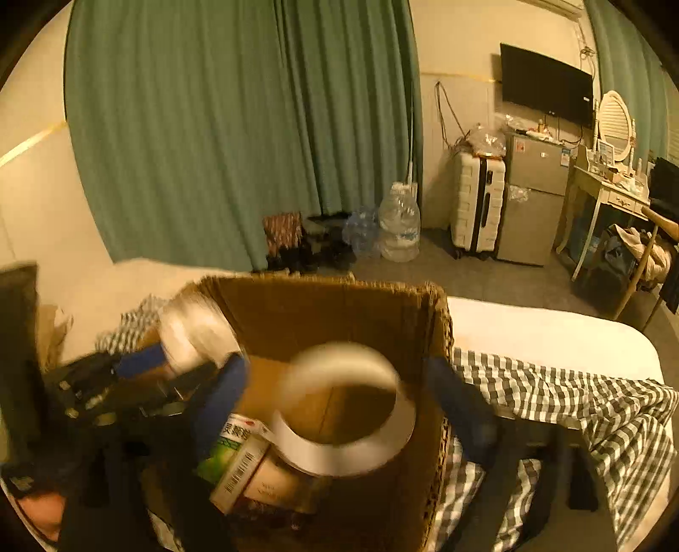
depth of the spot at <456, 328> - 34.0 centimetres
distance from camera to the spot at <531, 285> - 125.1 centimetres
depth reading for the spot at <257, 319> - 28.9 centimetres
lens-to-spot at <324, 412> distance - 26.9 centimetres
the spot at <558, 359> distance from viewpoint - 26.3 centimetres
